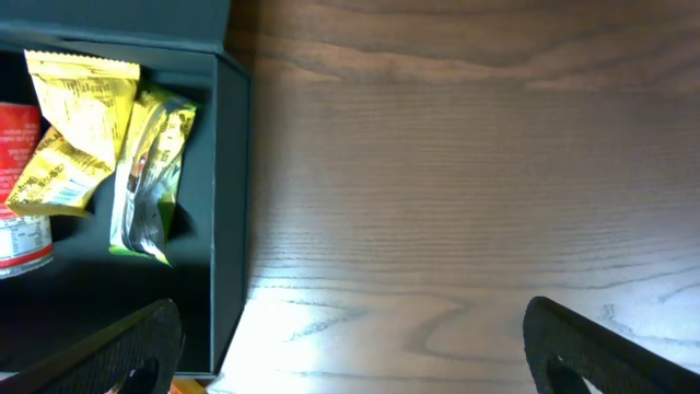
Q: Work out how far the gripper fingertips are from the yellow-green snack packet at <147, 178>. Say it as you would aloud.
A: One hundred eighty-seven millimetres
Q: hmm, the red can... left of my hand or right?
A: Left
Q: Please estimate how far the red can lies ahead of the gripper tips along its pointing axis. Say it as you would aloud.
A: One hundred nine millimetres
